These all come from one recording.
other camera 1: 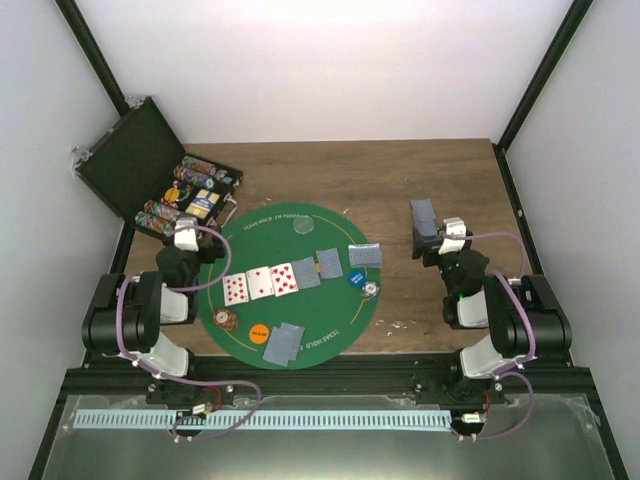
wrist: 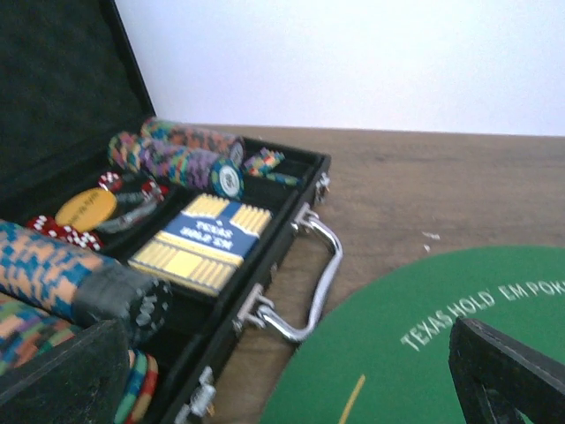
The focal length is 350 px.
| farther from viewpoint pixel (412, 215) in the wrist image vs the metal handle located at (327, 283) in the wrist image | pixel (412, 215) in the wrist image |
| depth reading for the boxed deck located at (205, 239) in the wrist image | 24.4 cm |
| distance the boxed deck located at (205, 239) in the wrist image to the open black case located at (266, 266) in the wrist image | 5.4 cm |
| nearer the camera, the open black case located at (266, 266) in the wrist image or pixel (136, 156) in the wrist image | the open black case located at (266, 266) in the wrist image |
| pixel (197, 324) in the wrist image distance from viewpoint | 20.4 cm |
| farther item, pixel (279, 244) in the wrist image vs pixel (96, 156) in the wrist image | pixel (96, 156) in the wrist image |
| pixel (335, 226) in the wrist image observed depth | 30.7 cm |
